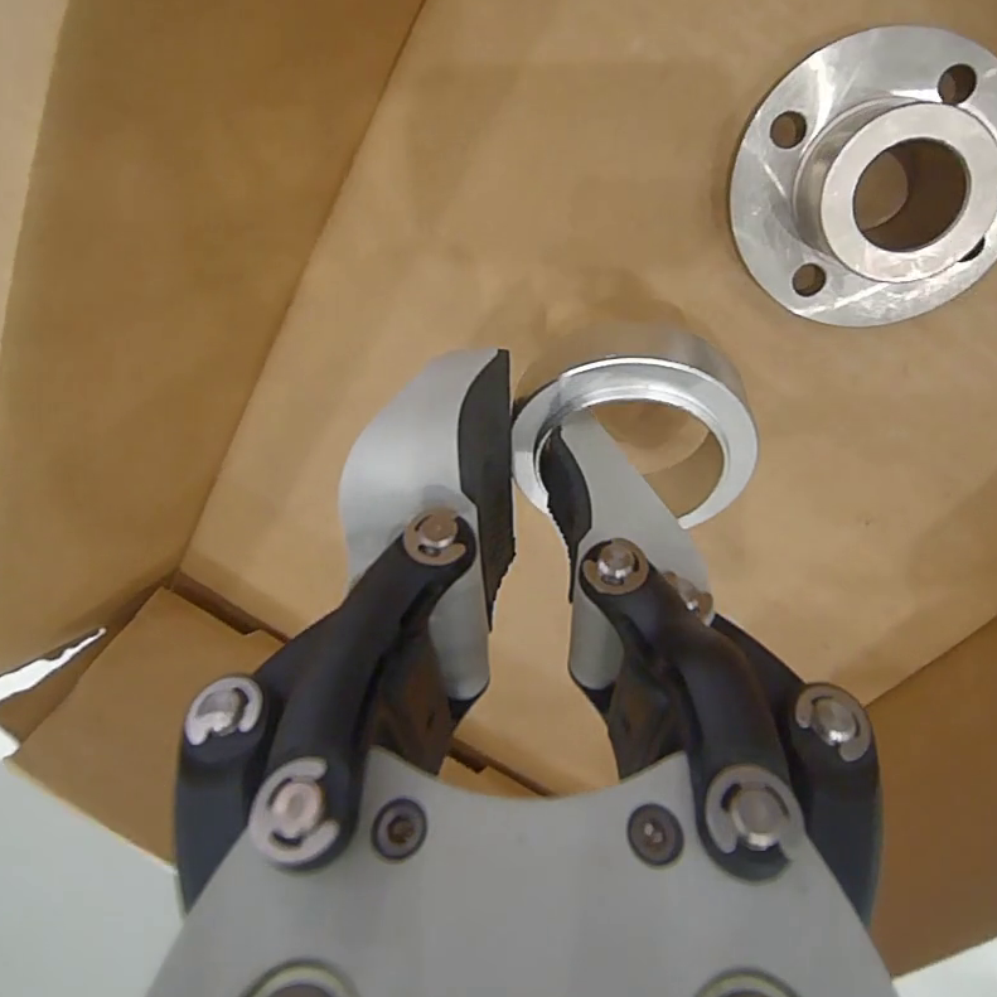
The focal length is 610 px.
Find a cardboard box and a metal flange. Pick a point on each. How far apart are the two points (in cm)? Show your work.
Cardboard box: pixel (158, 71), depth ≈ 9.1 cm
Metal flange: pixel (875, 145), depth ≈ 9.8 cm
Gap in the image plane ≈ 11.6 cm
Depth gap = 9.8 − 9.1 = 0.7 cm
Total distance = √(gap in the image plane² + depth gap²) = √(11.6² + 0.7²) = 11.6 cm
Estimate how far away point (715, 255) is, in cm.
13.2
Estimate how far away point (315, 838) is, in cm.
5.7
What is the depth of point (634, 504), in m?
0.106
